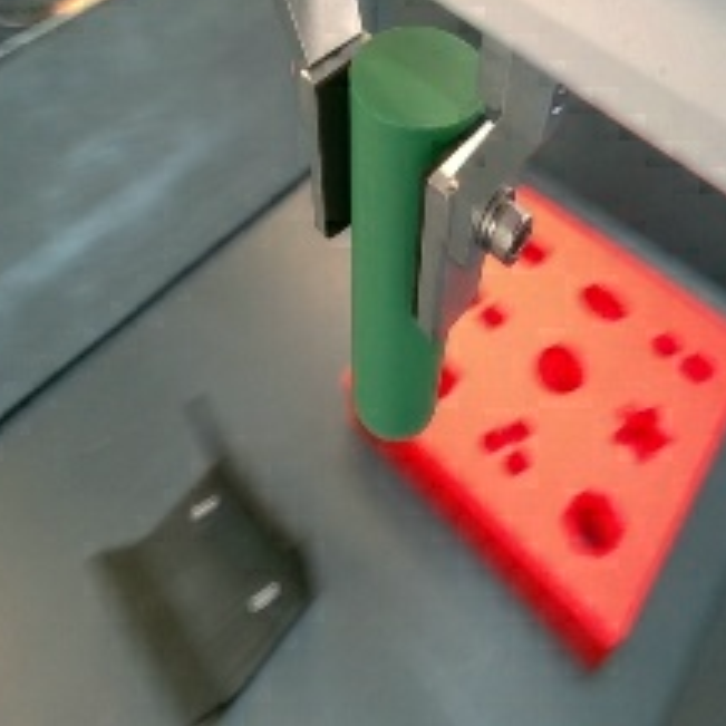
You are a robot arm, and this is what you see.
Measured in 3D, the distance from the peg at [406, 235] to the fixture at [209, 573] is 31.9 centimeters.
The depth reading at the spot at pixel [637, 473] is 35.7 centimeters.
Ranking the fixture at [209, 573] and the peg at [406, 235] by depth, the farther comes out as the fixture.
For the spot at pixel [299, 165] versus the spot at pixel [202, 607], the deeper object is the spot at pixel [299, 165].
